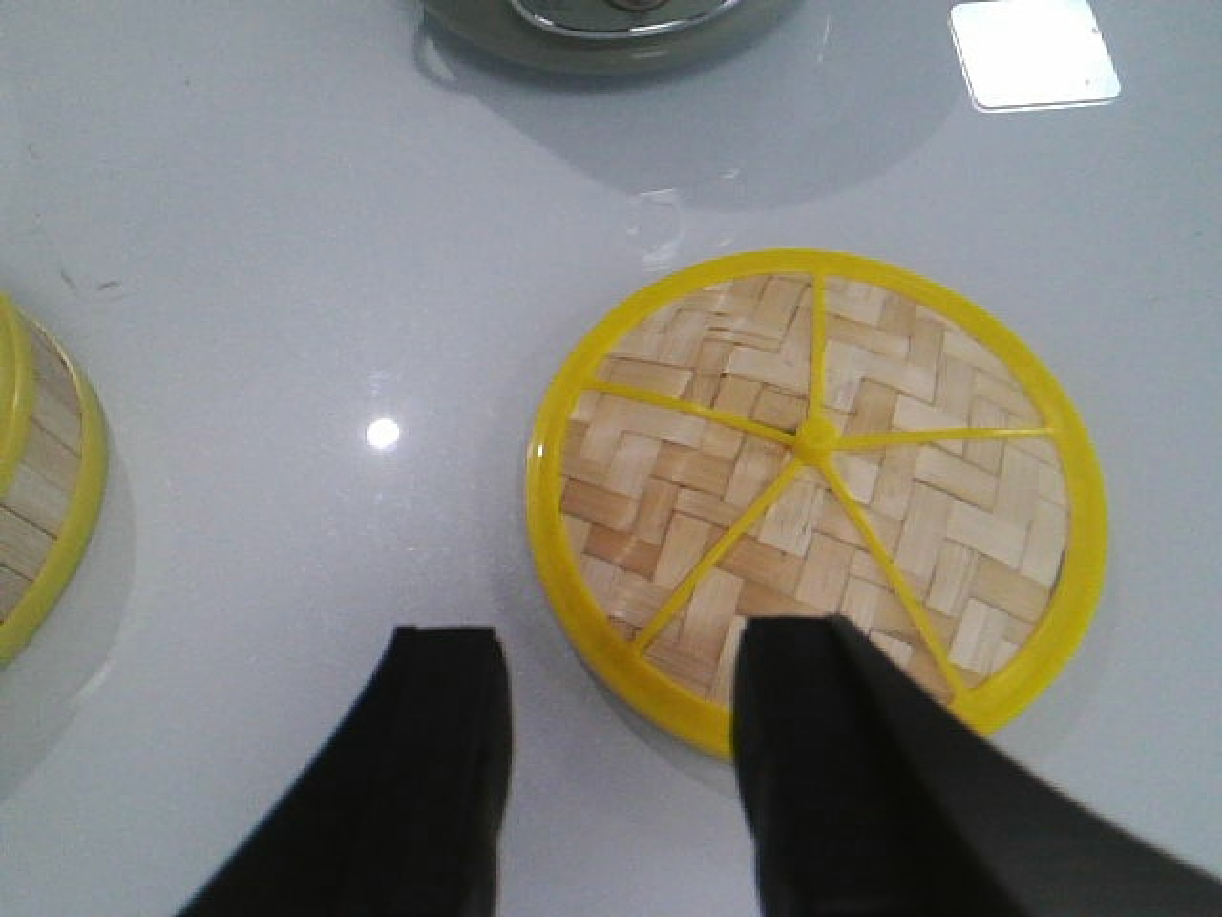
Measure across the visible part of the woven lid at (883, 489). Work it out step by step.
Actual size ≈ 21.8 cm
Endpoints: (529, 523), (1096, 470)
Size in pixels = √((1096 - 529)² + (523 - 470)²) = 569 px
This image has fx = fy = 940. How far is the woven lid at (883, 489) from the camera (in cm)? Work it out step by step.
Depth = focal length × actual size / size in pixels = 940 × 21.8 / 569 = 36.0 cm
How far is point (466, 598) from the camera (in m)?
0.371
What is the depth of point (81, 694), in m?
0.361
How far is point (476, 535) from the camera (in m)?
0.383
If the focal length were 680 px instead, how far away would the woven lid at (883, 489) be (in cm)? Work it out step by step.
Depth = focal length × actual size / size in pixels = 680 × 21.8 / 569 = 26.1 cm
